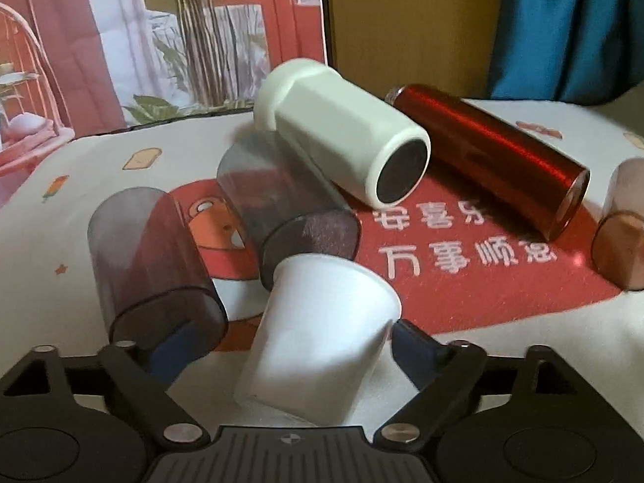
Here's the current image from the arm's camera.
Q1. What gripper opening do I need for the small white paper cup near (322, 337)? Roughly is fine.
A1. 2in.

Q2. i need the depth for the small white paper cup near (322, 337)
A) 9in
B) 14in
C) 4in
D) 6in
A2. D

